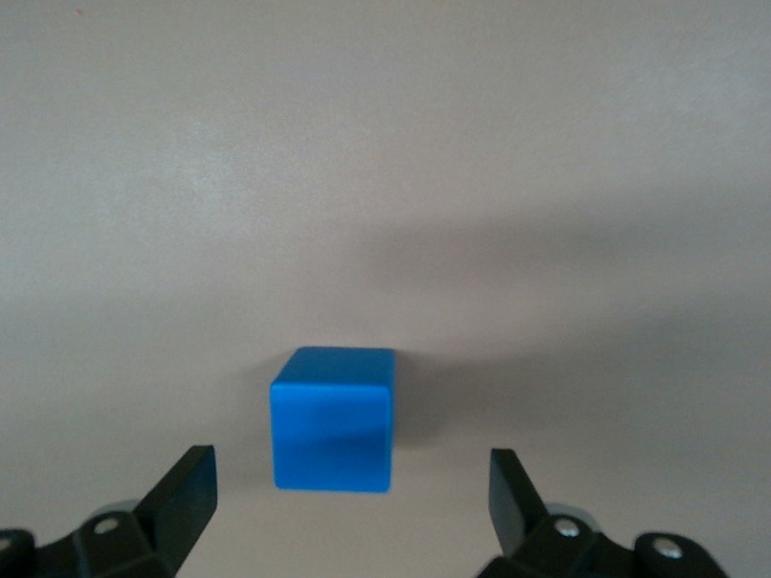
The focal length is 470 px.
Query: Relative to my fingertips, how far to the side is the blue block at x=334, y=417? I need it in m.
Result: left 0.011
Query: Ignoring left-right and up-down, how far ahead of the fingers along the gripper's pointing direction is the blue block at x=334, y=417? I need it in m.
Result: 0.027
